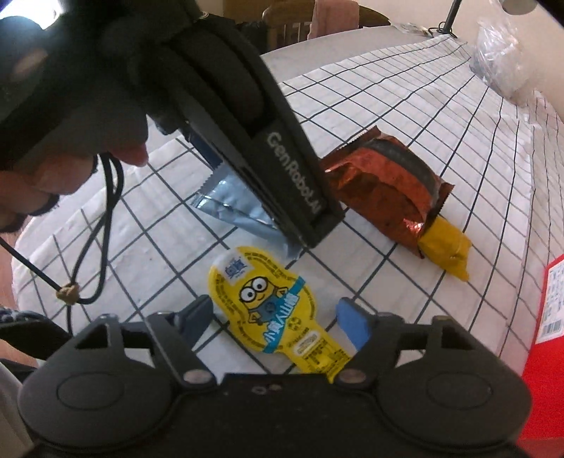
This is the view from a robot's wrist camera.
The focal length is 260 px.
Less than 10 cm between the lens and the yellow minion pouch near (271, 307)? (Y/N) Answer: N
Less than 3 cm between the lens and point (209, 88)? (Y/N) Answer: N
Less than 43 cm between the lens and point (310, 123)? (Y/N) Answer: Y
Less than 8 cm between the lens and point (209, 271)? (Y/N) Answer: N
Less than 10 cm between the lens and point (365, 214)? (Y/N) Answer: N
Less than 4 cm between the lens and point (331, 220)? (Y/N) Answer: N
